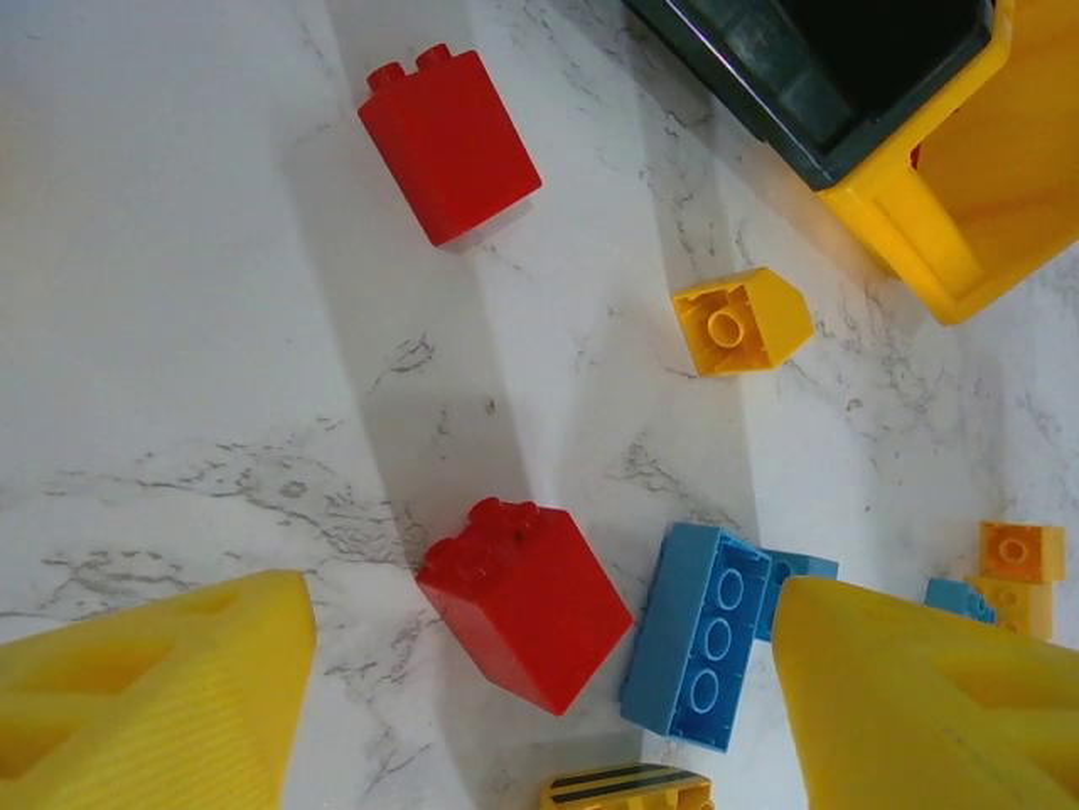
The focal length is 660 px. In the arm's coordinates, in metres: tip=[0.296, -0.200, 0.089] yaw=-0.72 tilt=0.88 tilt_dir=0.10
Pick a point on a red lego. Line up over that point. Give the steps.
Red lego: pixel (518, 586)
Spot straight below the gripper: (334, 545)
Error right in the picture ≈ 0.031 m
Error up in the picture ≈ -0.008 m
Picture right, in the arm's axes = (cos(yaw), sin(yaw)) = (cos(-0.72), sin(-0.72)) = (0.752, -0.659)
Picture up, in the arm's axes = (-sin(yaw), cos(yaw)) = (0.659, 0.752)
Move = error right * picture right + error up * picture up = 0.031 * (0.752, -0.659) + (-0.008) * (0.659, 0.752) = (0.018, -0.026) m
Goal = tip + move = (0.296, -0.200) + (0.018, -0.026) = (0.314, -0.226) m
Length of the move = sqrt(0.018^2 + (-0.026)^2) = 0.032 m
Lined up before the move (within 0.02 m)? 0.032 >= 0.02, so no
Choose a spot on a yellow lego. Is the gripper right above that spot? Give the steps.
Yellow lego: pixel (744, 321)
Spot straight below the gripper: (334, 545)
Error right in the picture ≈ 0.126 m
Error up in the picture ≈ 0.066 m
Picture right, in the arm's axes = (cos(yaw), sin(yaw)) = (cos(-0.72), sin(-0.72)) = (0.752, -0.659)
Picture up, in the arm's axes = (-sin(yaw), cos(yaw)) = (0.659, 0.752)
Move = error right * picture right + error up * picture up = 0.126 * (0.752, -0.659) + 0.066 * (0.659, 0.752) = (0.138, -0.033) m
Goal = tip + move = (0.296, -0.200) + (0.138, -0.033) = (0.434, -0.233) m
Length of the move = sqrt(0.138^2 + (-0.033)^2) = 0.142 m
Lined up (within 0.02 m)? 0.142 >= 0.02, so no
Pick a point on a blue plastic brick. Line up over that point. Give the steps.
Blue plastic brick: pixel (692, 653)
Spot straight below the gripper: (334, 545)
Error right in the picture ≈ 0.108 m
Error up in the picture ≈ -0.040 m
Picture right, in the arm's axes = (cos(yaw), sin(yaw)) = (cos(-0.72), sin(-0.72)) = (0.752, -0.659)
Picture up, in the arm's axes = (-sin(yaw), cos(yaw)) = (0.659, 0.752)
Move = error right * picture right + error up * picture up = 0.108 * (0.752, -0.659) + (-0.040) * (0.659, 0.752) = (0.055, -0.101) m
Goal = tip + move = (0.296, -0.200) + (0.055, -0.101) = (0.351, -0.301) m
Length of the move = sqrt(0.055^2 + (-0.101)^2) = 0.115 m
Lined up before the move (within 0.02 m)? 0.115 >= 0.02, so no
